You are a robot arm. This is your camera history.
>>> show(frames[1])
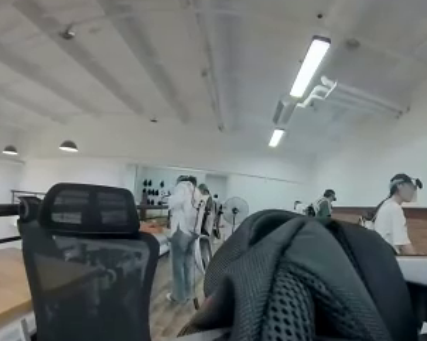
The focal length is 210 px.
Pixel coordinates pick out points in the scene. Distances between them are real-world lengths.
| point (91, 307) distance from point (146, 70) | 4.34 m |
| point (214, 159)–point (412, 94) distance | 5.26 m |
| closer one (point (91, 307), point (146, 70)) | Point (91, 307) |
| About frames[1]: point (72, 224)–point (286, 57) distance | 3.46 m |
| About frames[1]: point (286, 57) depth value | 3.13 m |
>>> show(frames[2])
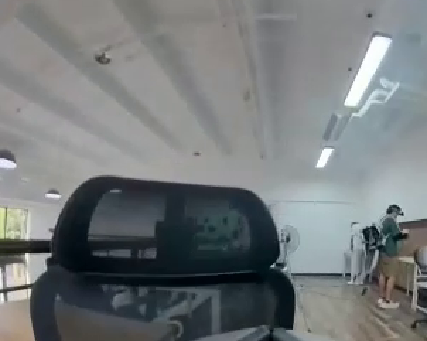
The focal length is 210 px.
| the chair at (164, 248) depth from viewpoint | 0.35 m |
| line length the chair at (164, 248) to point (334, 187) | 6.20 m |
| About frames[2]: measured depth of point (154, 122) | 5.47 m |
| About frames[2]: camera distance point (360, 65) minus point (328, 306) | -0.61 m |
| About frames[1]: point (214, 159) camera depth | 6.70 m |
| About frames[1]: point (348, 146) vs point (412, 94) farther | Point (348, 146) |
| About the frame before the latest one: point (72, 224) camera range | 0.73 m |
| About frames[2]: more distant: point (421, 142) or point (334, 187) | Point (334, 187) |
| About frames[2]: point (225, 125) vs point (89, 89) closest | Point (89, 89) |
